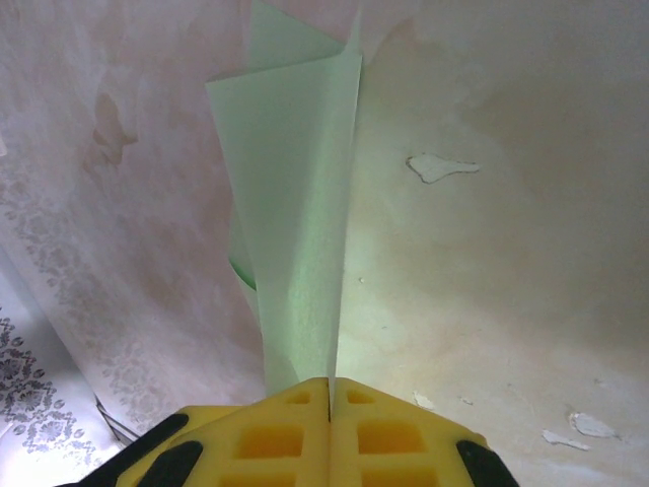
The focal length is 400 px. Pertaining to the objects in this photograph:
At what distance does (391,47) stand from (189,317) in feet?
0.61

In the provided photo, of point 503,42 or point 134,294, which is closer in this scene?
point 503,42

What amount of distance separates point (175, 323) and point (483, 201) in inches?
8.21

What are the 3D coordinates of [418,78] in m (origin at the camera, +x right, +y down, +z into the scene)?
(0.020, -0.036, 0.084)

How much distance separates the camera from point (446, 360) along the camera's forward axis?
11.5cm

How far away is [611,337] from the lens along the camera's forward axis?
0.269 feet

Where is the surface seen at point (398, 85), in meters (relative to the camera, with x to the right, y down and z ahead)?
(0.016, -0.036, 0.087)

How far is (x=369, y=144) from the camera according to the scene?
99mm

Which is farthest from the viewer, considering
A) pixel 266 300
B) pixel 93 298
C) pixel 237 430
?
pixel 93 298

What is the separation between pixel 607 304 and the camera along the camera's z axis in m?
0.08

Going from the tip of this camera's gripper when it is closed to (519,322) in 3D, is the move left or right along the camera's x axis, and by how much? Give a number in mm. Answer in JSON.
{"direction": "right", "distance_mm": 46}

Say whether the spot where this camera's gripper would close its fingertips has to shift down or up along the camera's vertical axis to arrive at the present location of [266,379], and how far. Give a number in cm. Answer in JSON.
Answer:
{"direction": "down", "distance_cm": 2.9}

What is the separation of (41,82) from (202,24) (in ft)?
0.50

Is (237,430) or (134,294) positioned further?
(134,294)

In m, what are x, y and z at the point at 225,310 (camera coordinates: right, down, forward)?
(-0.048, 0.030, 0.191)

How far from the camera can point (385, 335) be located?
126mm

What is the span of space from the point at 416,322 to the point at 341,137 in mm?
56

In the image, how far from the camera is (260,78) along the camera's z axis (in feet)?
0.37

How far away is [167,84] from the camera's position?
0.14 meters

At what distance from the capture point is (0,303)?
1.938 feet

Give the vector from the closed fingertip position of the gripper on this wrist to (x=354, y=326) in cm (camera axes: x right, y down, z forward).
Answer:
(0.9, -0.9, 4.1)

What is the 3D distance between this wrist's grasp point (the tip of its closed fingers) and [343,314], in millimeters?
44

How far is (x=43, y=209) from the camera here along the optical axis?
0.33 meters

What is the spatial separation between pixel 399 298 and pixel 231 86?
8.1cm

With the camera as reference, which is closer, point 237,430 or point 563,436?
point 237,430

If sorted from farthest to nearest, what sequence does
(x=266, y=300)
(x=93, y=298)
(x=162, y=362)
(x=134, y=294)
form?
(x=93, y=298)
(x=162, y=362)
(x=134, y=294)
(x=266, y=300)
